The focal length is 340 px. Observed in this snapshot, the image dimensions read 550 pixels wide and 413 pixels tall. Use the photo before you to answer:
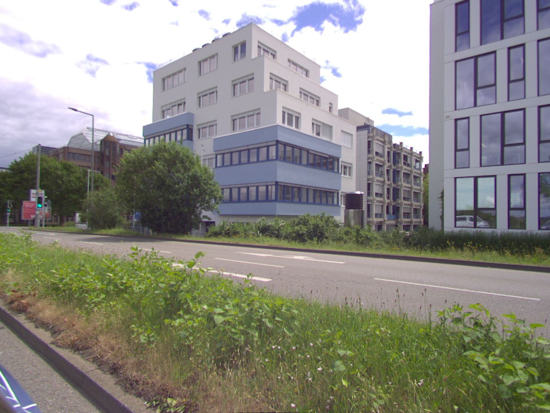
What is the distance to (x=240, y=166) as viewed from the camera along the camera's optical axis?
3387 cm

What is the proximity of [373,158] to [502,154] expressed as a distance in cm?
3918

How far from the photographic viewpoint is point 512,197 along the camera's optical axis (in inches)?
753

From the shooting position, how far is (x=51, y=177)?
6565 centimetres

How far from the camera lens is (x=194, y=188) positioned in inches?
840

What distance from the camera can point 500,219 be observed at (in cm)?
1928

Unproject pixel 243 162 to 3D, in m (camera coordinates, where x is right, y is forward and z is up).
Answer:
(-3.73, 39.88, 4.93)

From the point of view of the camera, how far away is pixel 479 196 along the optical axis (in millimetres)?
20233

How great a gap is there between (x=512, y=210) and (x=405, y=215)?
54.4m

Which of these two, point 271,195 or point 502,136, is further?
point 271,195

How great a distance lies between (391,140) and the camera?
243 feet

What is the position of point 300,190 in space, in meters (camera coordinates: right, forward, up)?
(2.55, 33.75, 1.56)

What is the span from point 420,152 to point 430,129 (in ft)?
179

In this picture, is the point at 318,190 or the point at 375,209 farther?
the point at 375,209

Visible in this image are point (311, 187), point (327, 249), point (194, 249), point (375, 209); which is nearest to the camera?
point (327, 249)

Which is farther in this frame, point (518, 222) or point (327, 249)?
point (518, 222)

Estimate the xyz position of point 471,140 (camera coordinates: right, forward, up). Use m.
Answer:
(11.60, 20.35, 3.77)

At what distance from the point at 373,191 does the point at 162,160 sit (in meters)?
44.3

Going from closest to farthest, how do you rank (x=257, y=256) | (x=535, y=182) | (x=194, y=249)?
(x=257, y=256)
(x=194, y=249)
(x=535, y=182)

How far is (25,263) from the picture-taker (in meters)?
6.87

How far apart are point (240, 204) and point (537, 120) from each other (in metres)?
23.7

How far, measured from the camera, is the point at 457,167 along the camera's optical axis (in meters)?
21.1

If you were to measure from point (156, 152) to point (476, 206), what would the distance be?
63.3 feet
